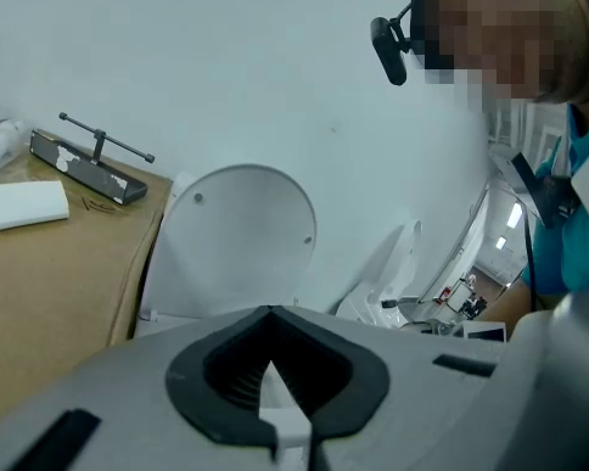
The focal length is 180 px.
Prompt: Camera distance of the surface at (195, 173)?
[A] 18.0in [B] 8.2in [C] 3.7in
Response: [A] 18.0in

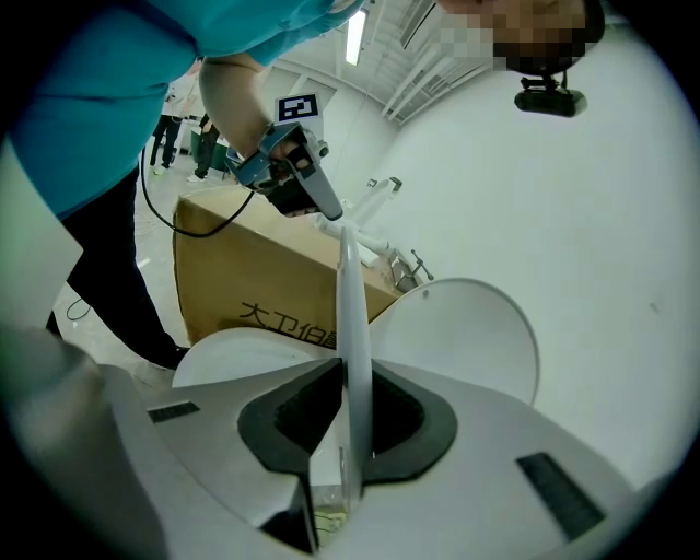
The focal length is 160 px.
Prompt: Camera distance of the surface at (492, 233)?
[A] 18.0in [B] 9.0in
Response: [A] 18.0in

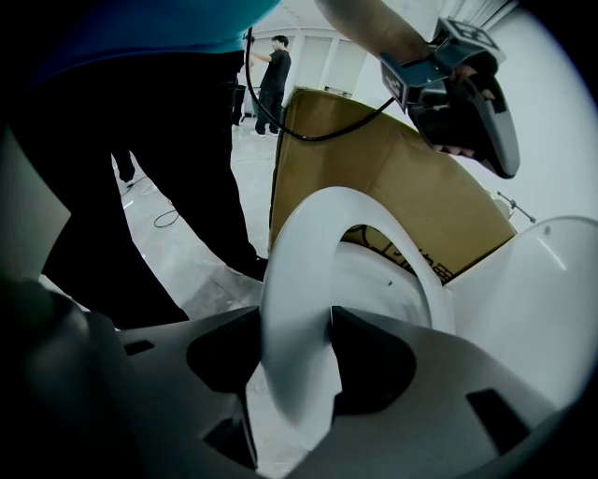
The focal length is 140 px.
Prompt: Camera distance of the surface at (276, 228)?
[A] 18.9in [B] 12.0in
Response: [A] 18.9in

